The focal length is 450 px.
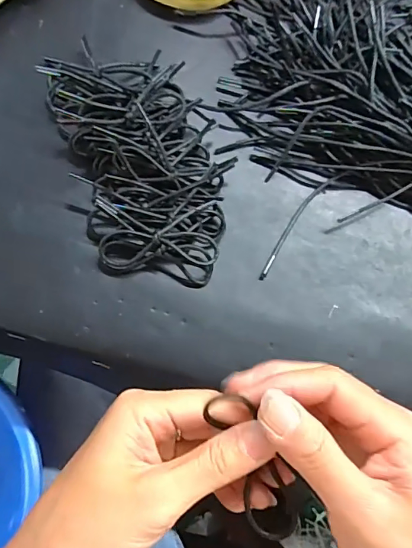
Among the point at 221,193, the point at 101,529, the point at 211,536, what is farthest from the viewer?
the point at 211,536

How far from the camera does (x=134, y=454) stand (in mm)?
188

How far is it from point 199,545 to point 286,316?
767mm

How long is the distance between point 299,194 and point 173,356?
14.1 cm

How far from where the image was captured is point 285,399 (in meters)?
0.18

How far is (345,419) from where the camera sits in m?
0.19

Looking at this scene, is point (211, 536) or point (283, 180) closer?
point (283, 180)

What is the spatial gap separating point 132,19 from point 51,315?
0.716 ft

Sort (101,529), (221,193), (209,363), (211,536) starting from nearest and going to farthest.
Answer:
1. (101,529)
2. (209,363)
3. (221,193)
4. (211,536)

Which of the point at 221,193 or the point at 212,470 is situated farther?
the point at 221,193

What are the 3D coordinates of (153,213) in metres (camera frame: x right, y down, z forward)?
(-0.033, -0.038, 0.281)

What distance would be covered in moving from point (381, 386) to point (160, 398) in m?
0.16

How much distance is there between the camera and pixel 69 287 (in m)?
0.27

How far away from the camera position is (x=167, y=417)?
0.642ft

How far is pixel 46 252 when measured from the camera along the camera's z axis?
0.28 meters

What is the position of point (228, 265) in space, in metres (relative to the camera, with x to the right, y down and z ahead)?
(0.014, -0.005, 0.292)

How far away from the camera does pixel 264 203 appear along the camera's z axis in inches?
12.12

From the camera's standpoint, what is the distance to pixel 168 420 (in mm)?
196

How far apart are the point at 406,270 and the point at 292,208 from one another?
3.55 inches

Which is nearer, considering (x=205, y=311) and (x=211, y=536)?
(x=205, y=311)

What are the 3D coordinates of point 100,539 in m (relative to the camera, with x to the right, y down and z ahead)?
(-0.041, 0.103, 0.168)

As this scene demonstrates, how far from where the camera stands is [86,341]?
0.27 meters

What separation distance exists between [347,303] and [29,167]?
0.22m
